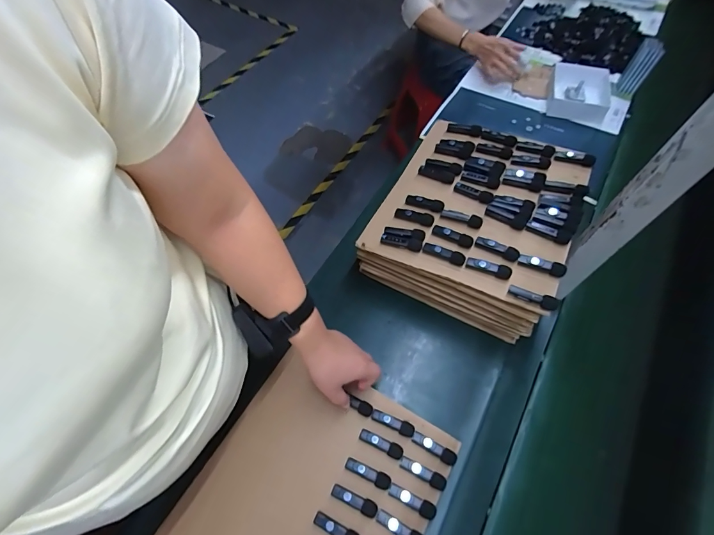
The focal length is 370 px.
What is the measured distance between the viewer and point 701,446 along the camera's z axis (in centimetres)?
61.5

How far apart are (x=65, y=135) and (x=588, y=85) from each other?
1072 millimetres

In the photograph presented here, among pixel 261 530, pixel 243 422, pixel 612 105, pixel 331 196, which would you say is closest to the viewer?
pixel 261 530

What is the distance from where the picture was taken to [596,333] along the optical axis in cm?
60.4

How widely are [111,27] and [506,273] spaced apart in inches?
19.83

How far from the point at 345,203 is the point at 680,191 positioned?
4.518 ft

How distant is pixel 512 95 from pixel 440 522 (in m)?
0.932

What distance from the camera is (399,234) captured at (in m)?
0.586

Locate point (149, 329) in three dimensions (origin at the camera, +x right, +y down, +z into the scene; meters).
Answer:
(-0.137, 0.041, 0.246)

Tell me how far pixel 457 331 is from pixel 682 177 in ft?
1.196

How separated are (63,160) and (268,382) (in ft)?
1.493

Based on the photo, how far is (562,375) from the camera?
59.6 centimetres

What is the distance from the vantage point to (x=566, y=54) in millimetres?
1001

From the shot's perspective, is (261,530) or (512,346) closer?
(261,530)

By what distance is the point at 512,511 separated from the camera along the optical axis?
20.10 inches

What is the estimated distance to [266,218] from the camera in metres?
0.406

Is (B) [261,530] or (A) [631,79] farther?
(A) [631,79]

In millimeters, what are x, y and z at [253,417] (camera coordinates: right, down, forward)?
(-153, 222, 551)

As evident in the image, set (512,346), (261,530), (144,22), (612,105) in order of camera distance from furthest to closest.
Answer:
(612,105) → (512,346) → (261,530) → (144,22)

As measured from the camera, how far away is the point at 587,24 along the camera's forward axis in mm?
998

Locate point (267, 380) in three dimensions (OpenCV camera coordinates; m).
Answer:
(-0.137, 0.174, 0.573)

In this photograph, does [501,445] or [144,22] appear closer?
[144,22]

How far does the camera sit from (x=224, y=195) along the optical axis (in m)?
0.334
